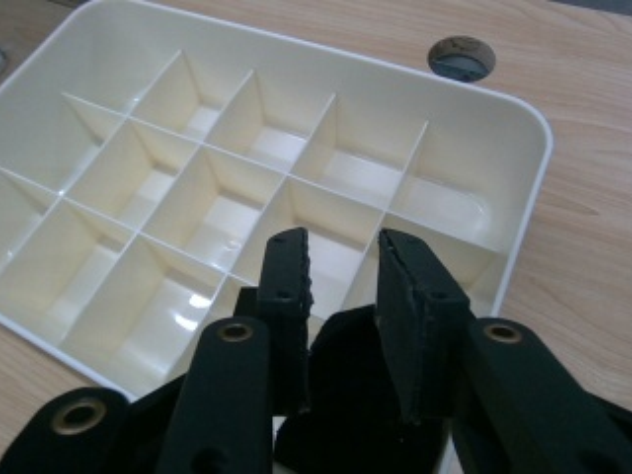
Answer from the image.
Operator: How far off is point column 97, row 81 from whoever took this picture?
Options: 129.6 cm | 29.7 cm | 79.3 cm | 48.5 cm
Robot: 29.7 cm
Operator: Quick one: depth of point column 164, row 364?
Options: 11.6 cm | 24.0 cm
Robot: 24.0 cm
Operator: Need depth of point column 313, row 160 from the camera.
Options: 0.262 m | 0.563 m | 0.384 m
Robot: 0.262 m
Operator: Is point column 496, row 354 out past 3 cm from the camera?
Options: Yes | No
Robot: Yes
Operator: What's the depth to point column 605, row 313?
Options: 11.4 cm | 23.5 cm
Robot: 23.5 cm
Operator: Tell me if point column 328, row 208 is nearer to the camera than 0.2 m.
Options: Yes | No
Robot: No
